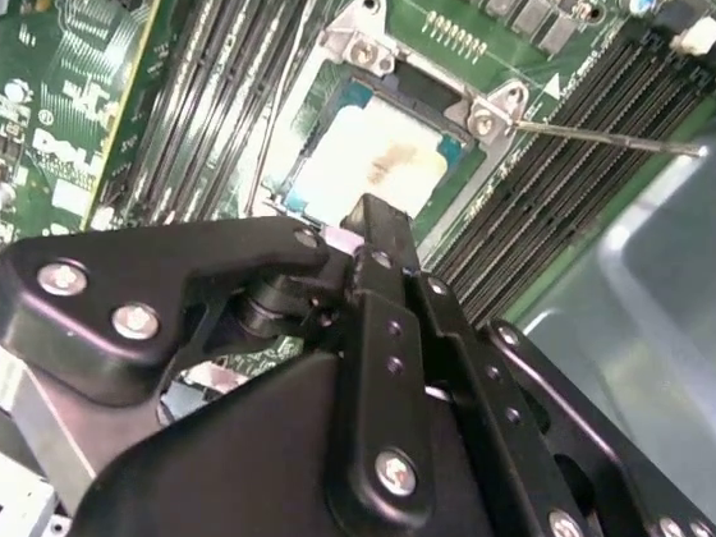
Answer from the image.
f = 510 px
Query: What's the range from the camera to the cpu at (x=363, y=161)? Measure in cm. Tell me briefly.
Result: Along the camera's viewing axis, the cpu at (x=363, y=161) is 17.6 centimeters out.
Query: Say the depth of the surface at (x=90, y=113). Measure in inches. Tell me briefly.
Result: In this image, the depth of the surface at (x=90, y=113) is roughly 6.9 inches.
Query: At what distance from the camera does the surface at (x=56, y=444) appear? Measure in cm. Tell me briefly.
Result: The surface at (x=56, y=444) has a depth from the camera of 6.1 centimeters.
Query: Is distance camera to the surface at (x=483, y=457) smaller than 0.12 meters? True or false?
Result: true
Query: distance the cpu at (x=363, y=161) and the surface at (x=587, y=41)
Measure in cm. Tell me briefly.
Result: From the cpu at (x=363, y=161) to the surface at (x=587, y=41) it is 8.1 centimeters.
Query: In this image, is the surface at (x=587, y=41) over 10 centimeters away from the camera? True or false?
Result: true
